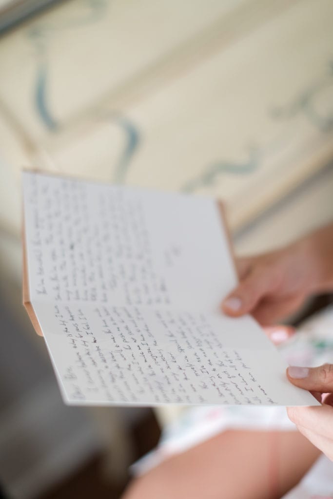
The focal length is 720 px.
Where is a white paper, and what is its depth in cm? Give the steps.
Position in the image: (141, 299)
Edges: (23, 190), (315, 403)
Span in pixels = √((315 − 23)² + (403 − 190)²) = 361 px
Physical span ≈ 25.5 cm
Distance from the camera = focal length × physical span / span in pixels = 720 × 25.5 / 361 = 50.9 cm
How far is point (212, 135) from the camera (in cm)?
69.5
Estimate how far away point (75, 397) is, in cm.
40.5
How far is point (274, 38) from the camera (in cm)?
67.0
